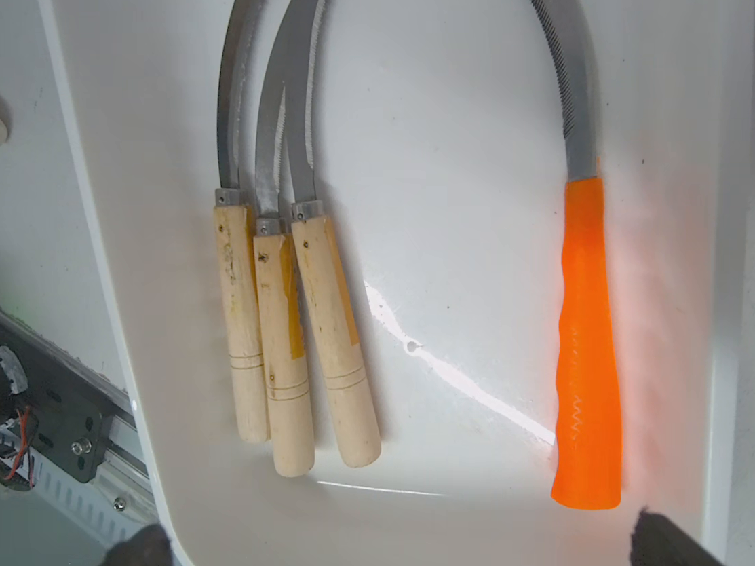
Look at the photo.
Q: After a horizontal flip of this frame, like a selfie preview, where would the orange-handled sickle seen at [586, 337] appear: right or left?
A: left
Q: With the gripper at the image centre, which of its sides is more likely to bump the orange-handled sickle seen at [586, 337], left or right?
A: right
